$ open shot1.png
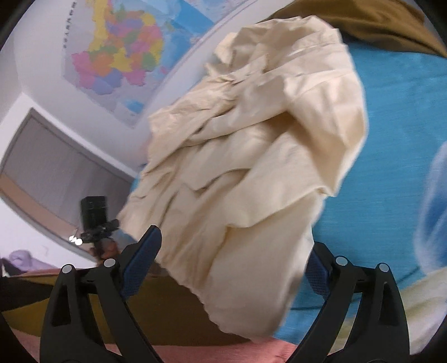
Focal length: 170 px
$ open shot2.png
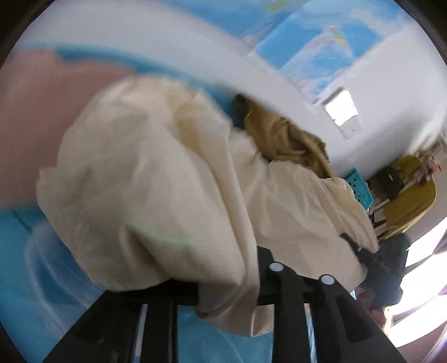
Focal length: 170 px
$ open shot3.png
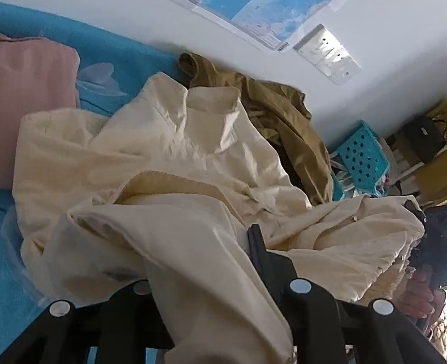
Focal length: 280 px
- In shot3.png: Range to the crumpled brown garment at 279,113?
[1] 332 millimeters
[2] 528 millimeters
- 2
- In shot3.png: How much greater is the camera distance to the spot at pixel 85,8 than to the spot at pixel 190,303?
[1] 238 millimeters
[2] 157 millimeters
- 1
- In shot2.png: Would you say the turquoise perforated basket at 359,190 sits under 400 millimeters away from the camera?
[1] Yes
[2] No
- 2
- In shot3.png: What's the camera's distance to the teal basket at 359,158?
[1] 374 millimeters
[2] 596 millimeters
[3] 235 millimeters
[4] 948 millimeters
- 4
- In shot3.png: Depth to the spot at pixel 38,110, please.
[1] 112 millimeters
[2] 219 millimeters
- 2
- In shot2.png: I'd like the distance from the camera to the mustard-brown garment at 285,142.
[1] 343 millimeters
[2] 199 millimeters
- 1
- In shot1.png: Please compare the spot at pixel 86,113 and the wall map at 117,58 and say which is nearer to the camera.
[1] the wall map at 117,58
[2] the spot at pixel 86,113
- 1
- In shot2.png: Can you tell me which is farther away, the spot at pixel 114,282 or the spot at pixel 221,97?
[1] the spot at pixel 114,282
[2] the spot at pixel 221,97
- 2
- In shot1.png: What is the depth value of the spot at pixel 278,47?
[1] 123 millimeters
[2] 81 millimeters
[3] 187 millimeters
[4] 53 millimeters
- 3
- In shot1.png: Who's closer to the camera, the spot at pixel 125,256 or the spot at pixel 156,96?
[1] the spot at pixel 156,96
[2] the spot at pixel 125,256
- 2
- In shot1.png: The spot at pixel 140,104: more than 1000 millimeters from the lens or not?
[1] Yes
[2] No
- 2
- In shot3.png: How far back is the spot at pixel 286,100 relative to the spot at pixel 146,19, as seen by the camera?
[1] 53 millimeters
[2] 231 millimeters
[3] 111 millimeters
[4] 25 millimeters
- 2
